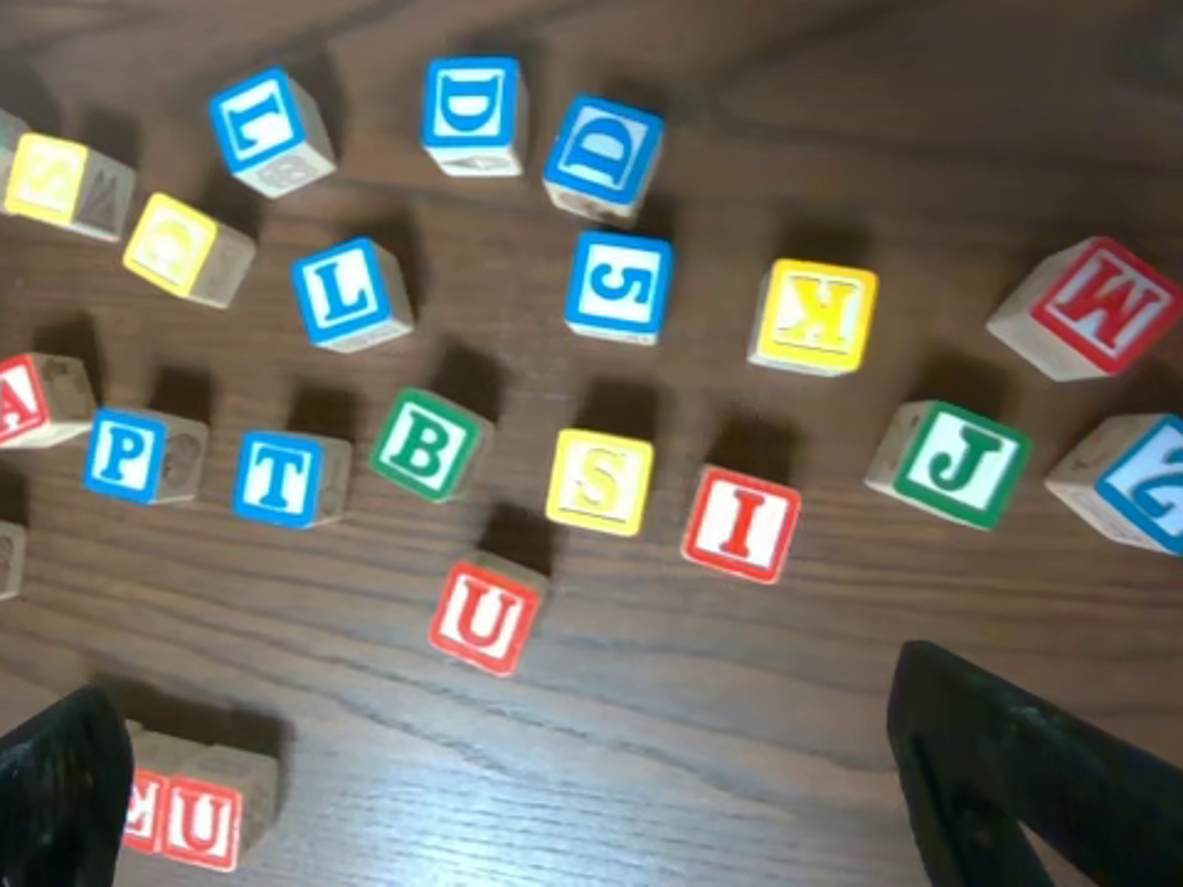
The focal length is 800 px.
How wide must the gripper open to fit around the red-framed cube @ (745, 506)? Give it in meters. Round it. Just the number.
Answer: 0.03
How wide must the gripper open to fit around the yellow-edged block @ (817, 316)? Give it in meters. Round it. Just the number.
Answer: 0.03
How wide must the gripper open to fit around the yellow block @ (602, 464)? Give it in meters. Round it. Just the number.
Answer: 0.03
